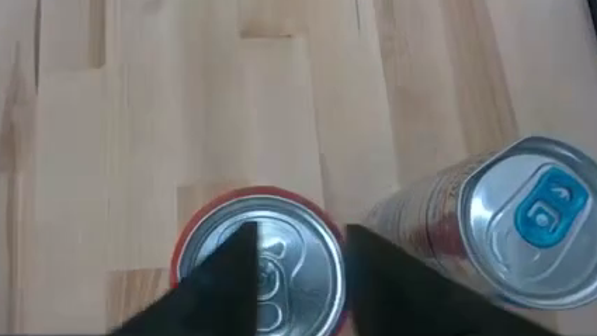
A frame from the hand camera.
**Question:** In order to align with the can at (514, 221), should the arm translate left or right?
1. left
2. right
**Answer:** 2

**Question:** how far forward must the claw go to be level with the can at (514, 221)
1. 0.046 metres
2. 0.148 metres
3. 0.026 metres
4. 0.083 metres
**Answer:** 3

